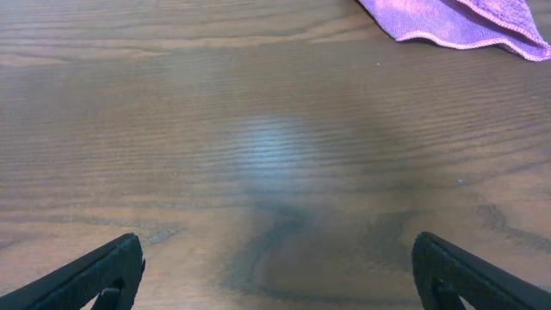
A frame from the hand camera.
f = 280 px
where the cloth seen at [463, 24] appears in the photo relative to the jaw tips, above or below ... Above.
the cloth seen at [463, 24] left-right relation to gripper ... Right.
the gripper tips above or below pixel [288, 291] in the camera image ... Above.
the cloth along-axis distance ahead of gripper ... 0.214 meters.
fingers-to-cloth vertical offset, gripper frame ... Up by 0.074 meters.
